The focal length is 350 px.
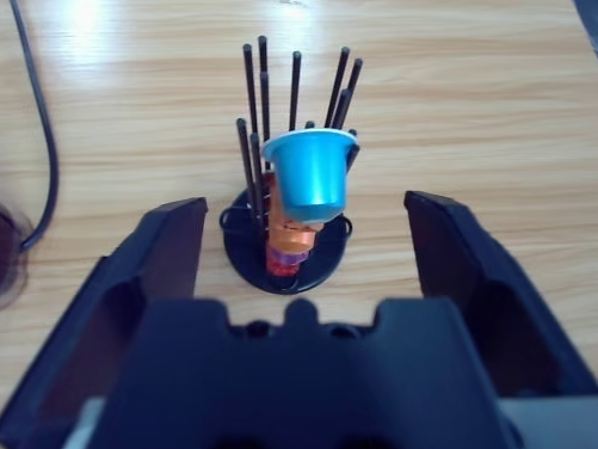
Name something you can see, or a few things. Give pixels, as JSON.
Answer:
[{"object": "black wire capsule rack", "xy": [247, 244]}]

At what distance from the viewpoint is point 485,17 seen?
1.408 feet

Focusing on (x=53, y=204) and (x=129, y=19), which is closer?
(x=53, y=204)

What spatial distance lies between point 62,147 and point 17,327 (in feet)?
0.534

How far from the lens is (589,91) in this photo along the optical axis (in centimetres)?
40.8

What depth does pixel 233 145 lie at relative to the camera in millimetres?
348

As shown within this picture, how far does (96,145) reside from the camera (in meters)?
0.336

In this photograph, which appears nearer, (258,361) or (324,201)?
(258,361)

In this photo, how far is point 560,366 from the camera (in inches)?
2.39

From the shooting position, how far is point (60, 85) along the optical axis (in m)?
0.351

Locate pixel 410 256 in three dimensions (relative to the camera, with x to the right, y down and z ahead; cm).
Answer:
(10.2, 2.9, 32.7)

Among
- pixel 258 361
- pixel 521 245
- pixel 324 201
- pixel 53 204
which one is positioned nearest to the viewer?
pixel 258 361

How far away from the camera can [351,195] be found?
0.341 metres

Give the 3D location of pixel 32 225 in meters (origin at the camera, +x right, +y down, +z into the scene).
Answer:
(-0.232, 0.000, 0.309)

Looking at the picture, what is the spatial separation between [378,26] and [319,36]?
73 mm

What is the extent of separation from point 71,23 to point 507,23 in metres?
0.509

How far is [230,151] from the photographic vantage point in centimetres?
34.5

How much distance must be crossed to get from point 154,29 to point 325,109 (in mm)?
207
